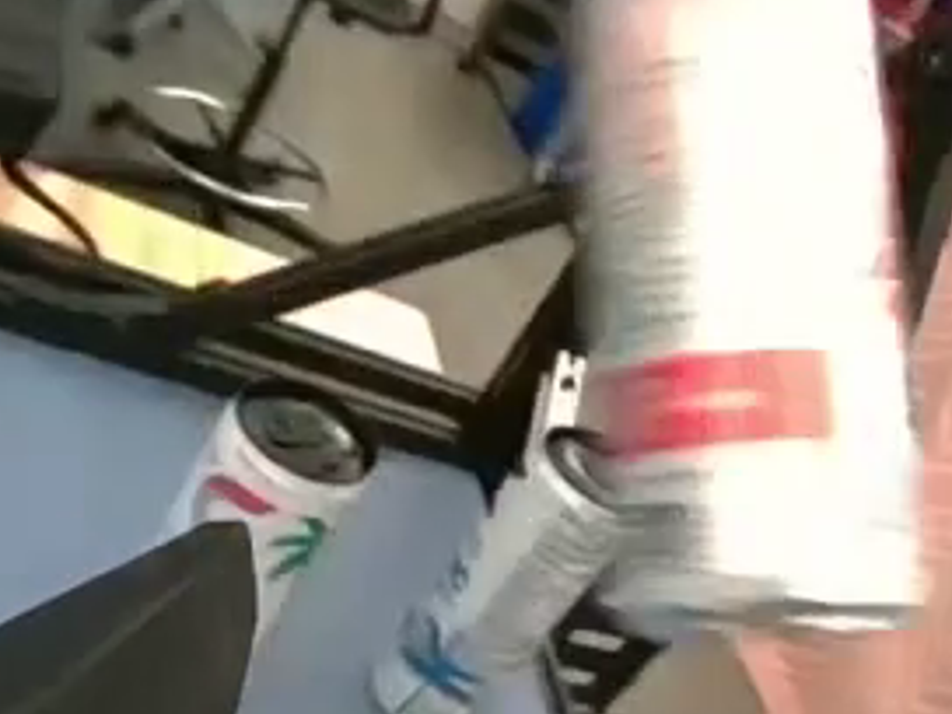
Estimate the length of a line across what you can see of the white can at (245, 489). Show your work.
Physical span: about 5.6 cm
Edges: (197, 460), (328, 541)
Span in the image = sqrt((328 - 197)^2 + (541 - 460)^2) = 154 px
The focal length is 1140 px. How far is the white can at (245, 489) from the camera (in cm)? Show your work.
Distance = focal length * physical span / span in the image = 1140 * 5.6 / 154 = 41.5 cm
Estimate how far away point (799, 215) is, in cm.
19.9
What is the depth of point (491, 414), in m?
0.740
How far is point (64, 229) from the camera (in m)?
0.649
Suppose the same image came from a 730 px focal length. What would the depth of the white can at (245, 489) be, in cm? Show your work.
Distance = focal length * physical span / span in the image = 730 * 5.6 / 154 = 26.5 cm
